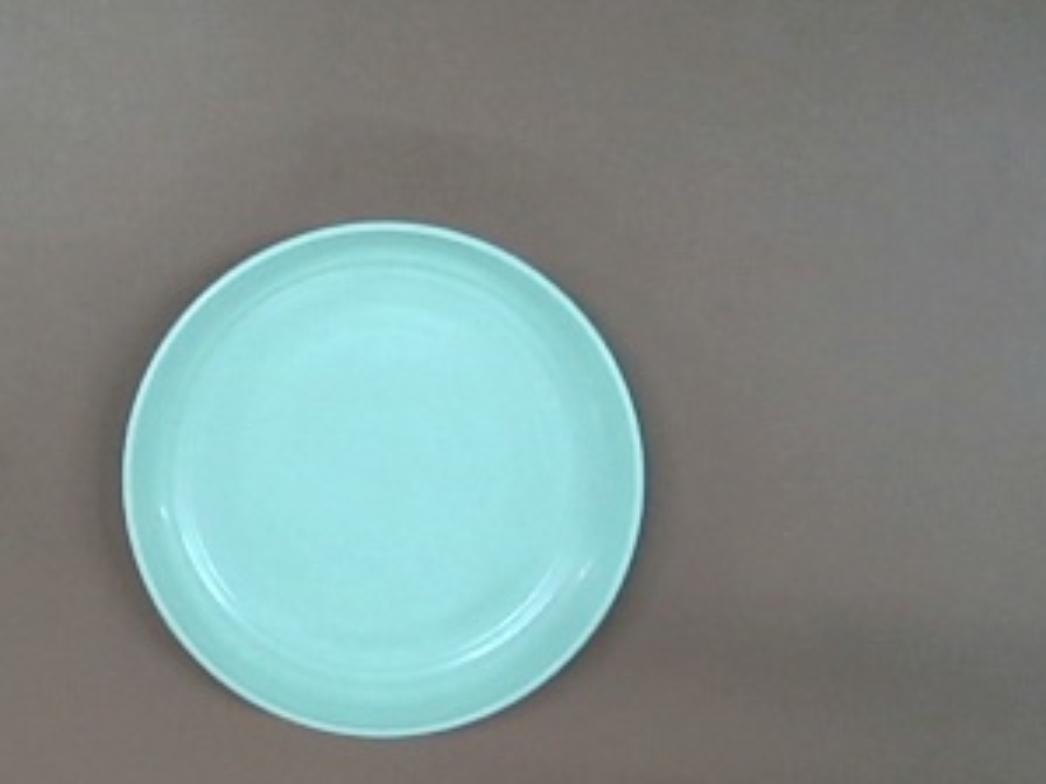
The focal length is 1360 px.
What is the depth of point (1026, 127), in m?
0.508
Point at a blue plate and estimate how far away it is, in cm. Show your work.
Position in the image: (386, 467)
Edges: (124, 479), (641, 479)
Span in pixels = 641 - 124 = 517 px
Actual span ≈ 19.7 cm
Distance = focal length × actual span / span in pixels = 1360 × 19.7 / 517 = 51.8 cm
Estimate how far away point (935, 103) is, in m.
0.507
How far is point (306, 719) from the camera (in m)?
0.541
